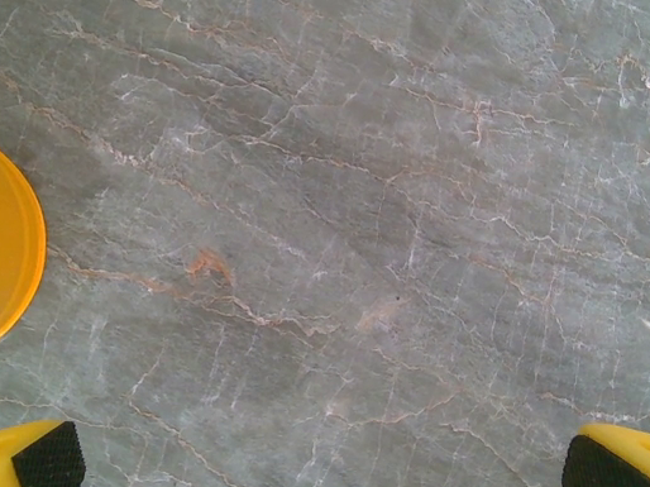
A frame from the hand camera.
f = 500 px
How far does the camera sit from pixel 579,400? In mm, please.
242 millimeters.

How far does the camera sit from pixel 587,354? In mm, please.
245 millimeters.

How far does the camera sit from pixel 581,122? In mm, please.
251 millimeters.

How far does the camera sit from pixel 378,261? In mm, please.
222 millimeters.

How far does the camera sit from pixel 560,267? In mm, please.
244 millimeters.

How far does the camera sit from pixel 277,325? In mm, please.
209 millimeters.

